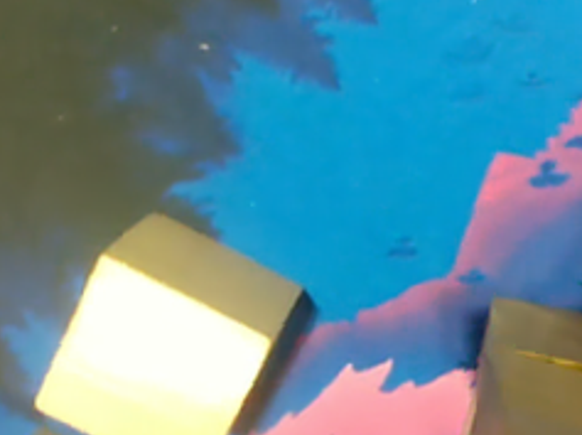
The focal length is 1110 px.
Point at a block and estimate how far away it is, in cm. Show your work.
Pixel: (180, 320)
Edges: (80, 302), (251, 388)
Size in pixels = √((251 − 80)² + (388 − 302)²) = 191 px
Real size ≈ 6.0 cm
Depth = focal length × real size ÷ size in pixels = 1110 × 6.0 ÷ 191 = 34.9 cm
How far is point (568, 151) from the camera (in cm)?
37.5
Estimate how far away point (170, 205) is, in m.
0.396
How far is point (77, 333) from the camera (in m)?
0.351
